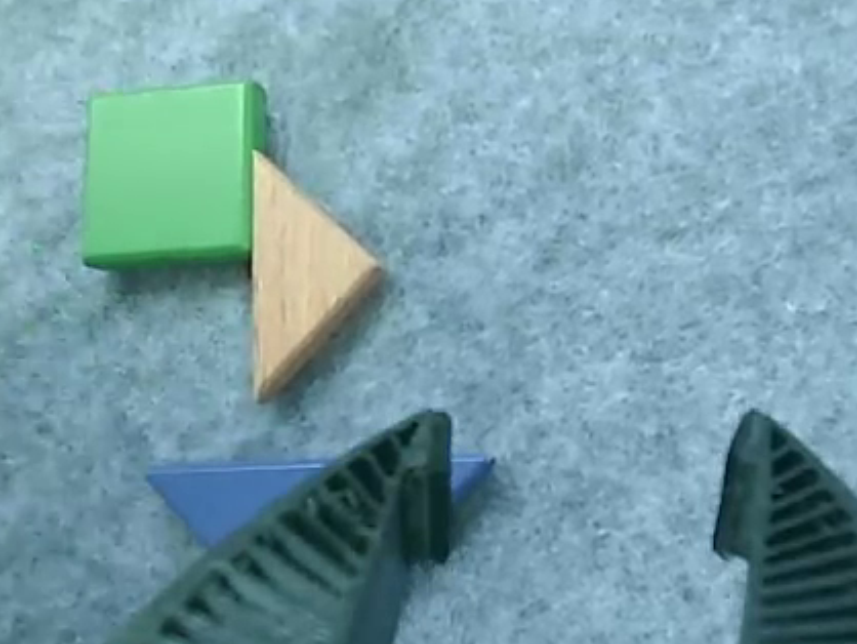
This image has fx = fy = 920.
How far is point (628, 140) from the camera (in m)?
0.177
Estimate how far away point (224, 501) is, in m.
0.170
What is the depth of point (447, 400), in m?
0.175
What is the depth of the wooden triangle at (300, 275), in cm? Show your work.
True size ≈ 2.5 cm
Edge pixels: (253, 275), (382, 275)
Size in pixels = 382 - 253 = 129 px
Distance from the camera = focal length * true size / size in pixels = 920 * 2.5 / 129 = 17.8 cm
